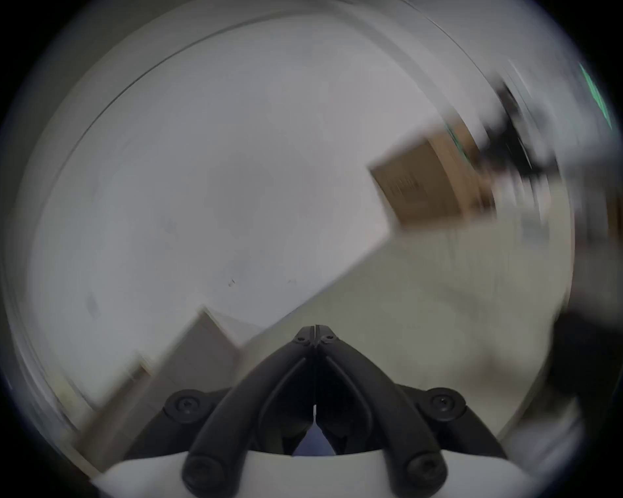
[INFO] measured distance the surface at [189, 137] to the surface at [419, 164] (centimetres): 147.2
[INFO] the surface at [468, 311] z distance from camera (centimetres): 43.6
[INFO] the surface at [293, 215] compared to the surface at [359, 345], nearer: surface at [359, 345]
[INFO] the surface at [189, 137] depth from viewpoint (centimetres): 96.1
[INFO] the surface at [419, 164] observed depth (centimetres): 85.6
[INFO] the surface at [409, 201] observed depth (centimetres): 111.1
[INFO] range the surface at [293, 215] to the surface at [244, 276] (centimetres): 49.7
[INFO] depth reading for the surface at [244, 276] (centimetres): 112.6
